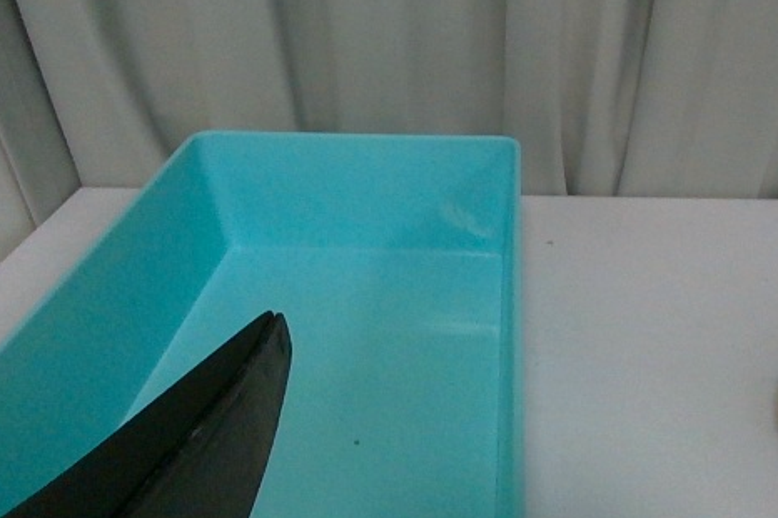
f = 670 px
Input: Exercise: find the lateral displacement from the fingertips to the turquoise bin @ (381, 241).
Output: Left 8.9 cm.
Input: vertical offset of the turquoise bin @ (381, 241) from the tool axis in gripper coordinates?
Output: Down 22.8 cm.
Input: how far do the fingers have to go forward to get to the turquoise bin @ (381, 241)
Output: 34.0 cm.
